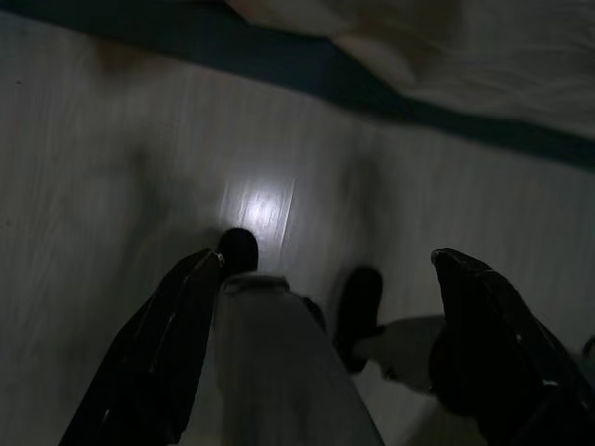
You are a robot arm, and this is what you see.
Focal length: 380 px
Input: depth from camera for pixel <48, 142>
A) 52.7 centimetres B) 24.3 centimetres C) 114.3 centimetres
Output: A
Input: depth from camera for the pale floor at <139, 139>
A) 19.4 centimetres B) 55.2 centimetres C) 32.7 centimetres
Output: B
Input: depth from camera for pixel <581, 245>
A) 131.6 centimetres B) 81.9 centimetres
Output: B
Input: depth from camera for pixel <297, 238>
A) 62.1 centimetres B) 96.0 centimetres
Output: A
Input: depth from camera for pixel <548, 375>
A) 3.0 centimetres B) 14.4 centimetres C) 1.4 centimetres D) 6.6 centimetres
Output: D
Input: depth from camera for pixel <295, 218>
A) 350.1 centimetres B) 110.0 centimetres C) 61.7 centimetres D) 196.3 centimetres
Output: C
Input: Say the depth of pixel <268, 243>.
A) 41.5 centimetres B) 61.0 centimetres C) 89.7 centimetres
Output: B
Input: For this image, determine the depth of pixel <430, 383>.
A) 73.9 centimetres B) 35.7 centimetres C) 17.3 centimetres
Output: B
